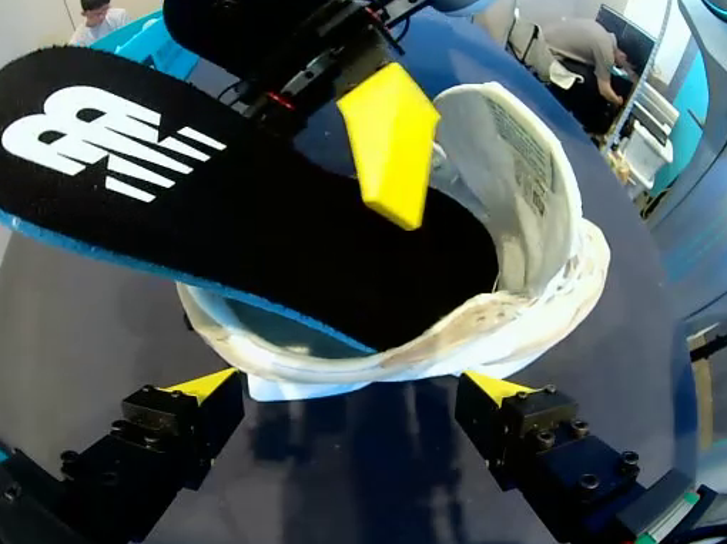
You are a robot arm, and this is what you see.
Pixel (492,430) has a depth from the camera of eight centimetres.
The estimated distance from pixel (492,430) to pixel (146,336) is twenty-four centimetres.
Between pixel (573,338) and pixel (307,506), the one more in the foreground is pixel (307,506).
